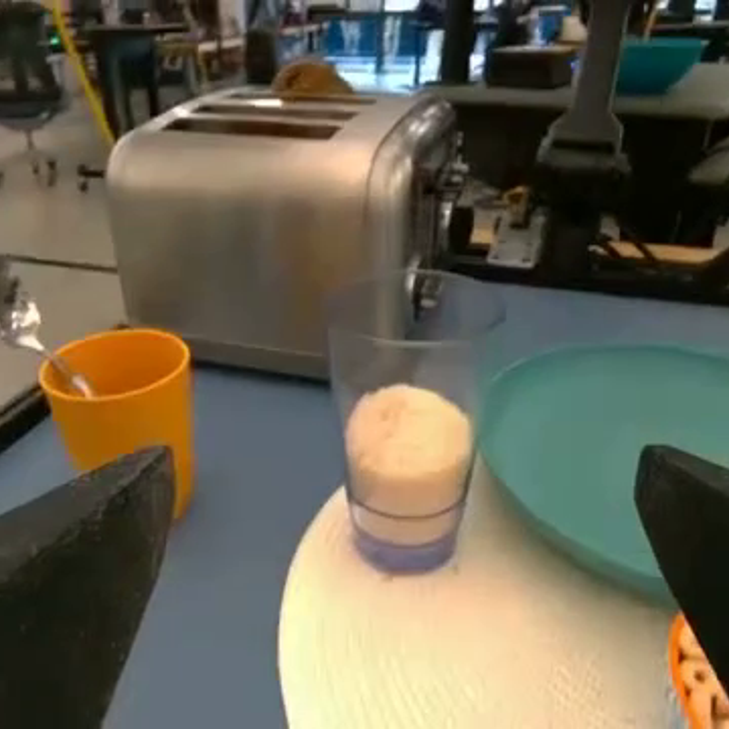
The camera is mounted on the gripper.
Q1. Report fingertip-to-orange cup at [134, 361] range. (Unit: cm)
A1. ~32.6 cm

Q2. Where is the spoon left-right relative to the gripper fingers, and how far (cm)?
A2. 19.3 cm to the left

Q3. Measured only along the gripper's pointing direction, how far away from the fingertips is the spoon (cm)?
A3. ~24.2 cm

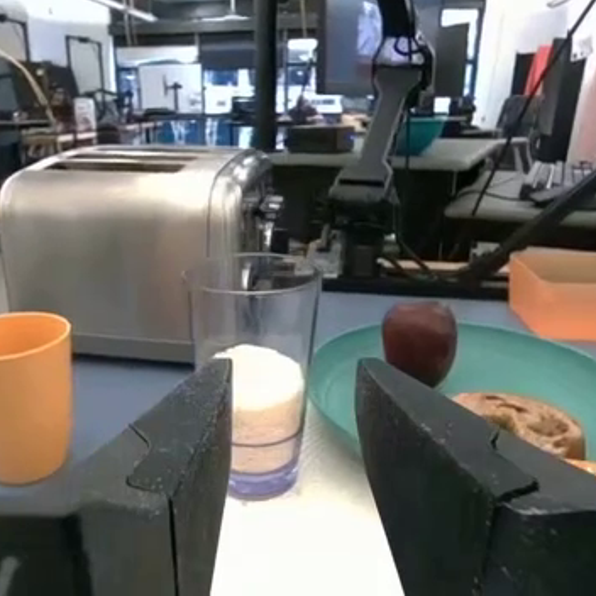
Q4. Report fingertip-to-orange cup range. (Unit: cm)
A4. ~30.9 cm

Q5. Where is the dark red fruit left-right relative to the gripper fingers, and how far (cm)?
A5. 13.4 cm to the right

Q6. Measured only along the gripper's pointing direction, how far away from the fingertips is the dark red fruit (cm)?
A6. ~33.0 cm

